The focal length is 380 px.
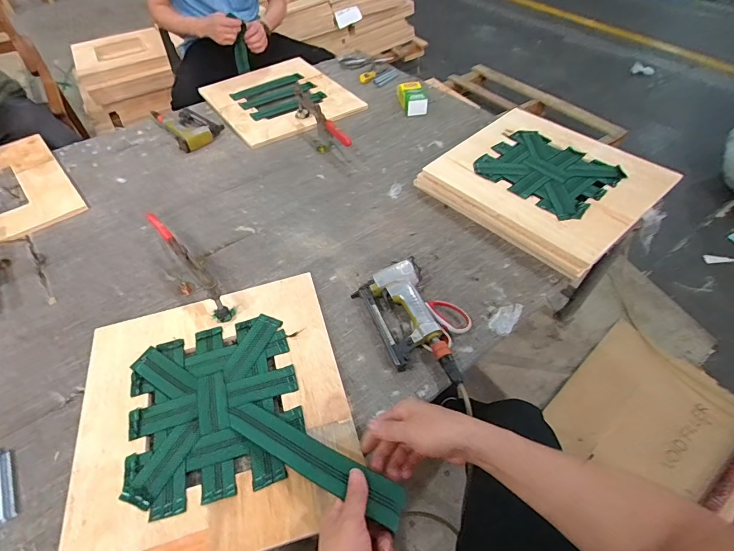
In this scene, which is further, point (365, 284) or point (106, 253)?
point (106, 253)

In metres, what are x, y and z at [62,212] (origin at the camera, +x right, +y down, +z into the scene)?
(-0.736, -0.153, 0.926)

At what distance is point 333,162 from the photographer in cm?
105.5

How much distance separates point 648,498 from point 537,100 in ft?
6.986

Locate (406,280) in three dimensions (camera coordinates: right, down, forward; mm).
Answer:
(75, 10, 723)

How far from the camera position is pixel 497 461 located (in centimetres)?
44.1

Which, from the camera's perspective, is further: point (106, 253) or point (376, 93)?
point (376, 93)

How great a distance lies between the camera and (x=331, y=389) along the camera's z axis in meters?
0.621

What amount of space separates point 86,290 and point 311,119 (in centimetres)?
73.4

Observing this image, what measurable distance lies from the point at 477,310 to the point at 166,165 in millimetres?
890

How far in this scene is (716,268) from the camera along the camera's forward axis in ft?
4.591

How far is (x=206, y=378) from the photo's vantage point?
0.635m

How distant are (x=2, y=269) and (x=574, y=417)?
1462 millimetres

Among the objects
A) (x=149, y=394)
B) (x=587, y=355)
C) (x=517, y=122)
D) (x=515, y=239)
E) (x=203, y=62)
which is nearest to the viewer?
(x=149, y=394)

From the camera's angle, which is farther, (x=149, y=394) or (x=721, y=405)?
(x=721, y=405)

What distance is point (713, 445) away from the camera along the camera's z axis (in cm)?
102.4

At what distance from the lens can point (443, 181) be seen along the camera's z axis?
877mm

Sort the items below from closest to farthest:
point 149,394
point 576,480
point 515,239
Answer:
1. point 576,480
2. point 149,394
3. point 515,239

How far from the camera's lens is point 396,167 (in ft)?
3.342

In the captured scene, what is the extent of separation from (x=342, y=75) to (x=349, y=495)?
1.333 meters

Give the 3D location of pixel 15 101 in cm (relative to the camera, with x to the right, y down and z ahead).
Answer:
(-112.7, -55.8, 122.7)

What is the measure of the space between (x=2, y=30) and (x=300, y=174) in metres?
1.308

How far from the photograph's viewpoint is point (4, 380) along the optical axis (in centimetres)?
64.8
